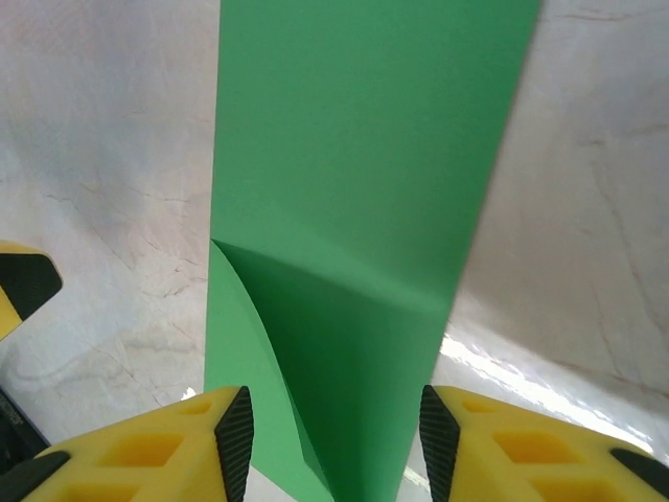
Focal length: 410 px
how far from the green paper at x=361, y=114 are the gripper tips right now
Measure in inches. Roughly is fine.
The gap is 3 inches.
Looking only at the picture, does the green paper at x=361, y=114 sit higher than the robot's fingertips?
Yes.
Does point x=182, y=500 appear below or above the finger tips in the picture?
In the picture, point x=182, y=500 is below the finger tips.
